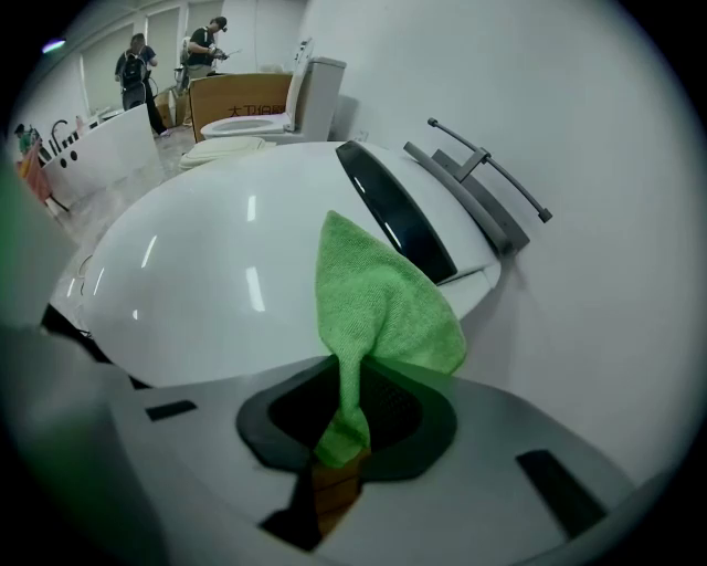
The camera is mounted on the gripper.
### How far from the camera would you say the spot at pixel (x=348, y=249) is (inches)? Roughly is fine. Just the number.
5

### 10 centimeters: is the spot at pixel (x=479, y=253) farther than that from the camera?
yep

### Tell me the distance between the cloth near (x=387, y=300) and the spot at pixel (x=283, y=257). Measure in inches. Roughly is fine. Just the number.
4

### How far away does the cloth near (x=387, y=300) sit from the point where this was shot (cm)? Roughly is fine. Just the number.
11

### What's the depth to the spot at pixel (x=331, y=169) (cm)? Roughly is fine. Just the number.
22

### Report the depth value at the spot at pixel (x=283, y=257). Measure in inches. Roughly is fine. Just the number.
5

